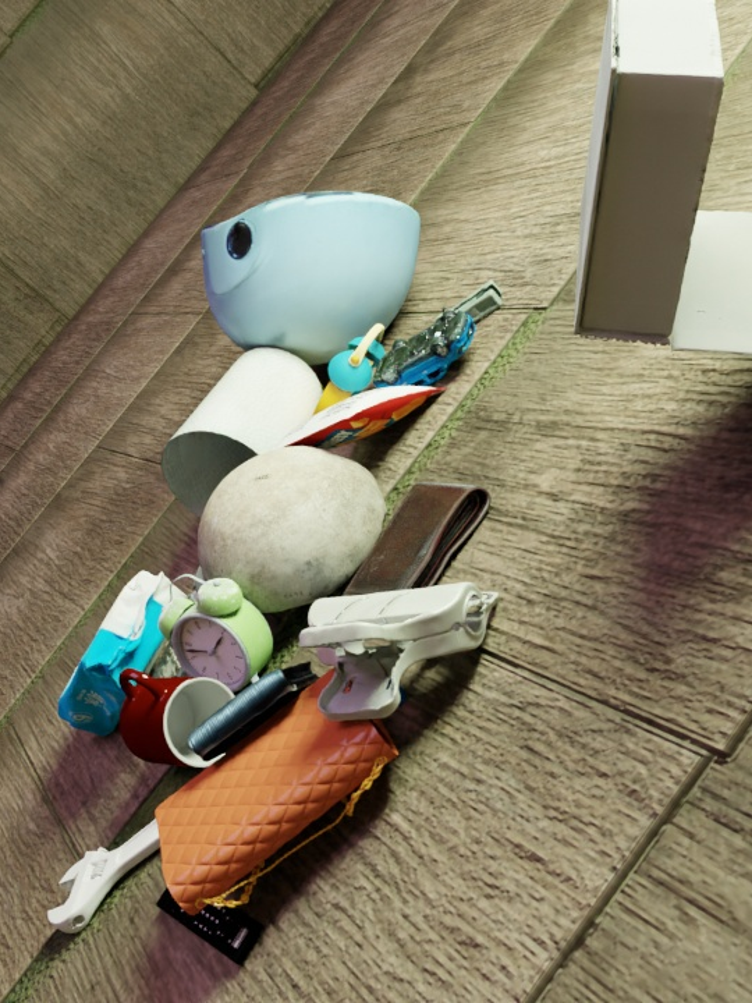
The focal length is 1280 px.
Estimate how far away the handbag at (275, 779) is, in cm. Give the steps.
Endpoints: (176, 902), (378, 721)
True size ≈ 18.7 cm
Size in pixels = √((378 - 176)² + (902 - 721)²) = 271 px
Depth = focal length × true size / size in pixels = 1280 × 18.7 / 271 = 88.3 cm
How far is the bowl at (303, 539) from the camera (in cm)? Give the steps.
Endpoints: (197, 530), (381, 530)
True size ≈ 16.2 cm
Size in pixels = 381 - 197 = 184 px
Depth = focal length × true size / size in pixels = 1280 × 16.2 / 184 = 112.7 cm
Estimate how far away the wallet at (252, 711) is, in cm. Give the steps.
Endpoints: (194, 753), (308, 662)
True size ≈ 10.9 cm
Size in pixels = √((308 - 194)² + (753 - 662)²) = 146 px
Depth = focal length × true size / size in pixels = 1280 × 10.9 / 146 = 95.6 cm
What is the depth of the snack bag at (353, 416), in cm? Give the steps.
Endpoints: (290, 445), (426, 386)
True size ≈ 13.9 cm
Size in pixels = √((426 - 290)² + (445 - 386)²) = 148 px
Depth = focal length × true size / size in pixels = 1280 × 13.9 / 148 = 120.2 cm
